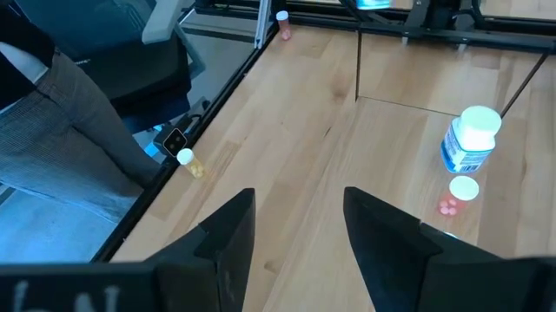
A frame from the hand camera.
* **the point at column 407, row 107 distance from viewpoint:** 44.5 centimetres
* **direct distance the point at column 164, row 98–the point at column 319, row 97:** 70.4 centimetres
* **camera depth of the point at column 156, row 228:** 46.6 centimetres
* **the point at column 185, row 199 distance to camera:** 48.6 centimetres
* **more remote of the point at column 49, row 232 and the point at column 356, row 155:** The point at column 49, row 232
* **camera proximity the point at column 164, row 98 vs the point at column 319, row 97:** The point at column 319, row 97
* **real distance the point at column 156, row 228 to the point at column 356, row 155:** 34.4 centimetres
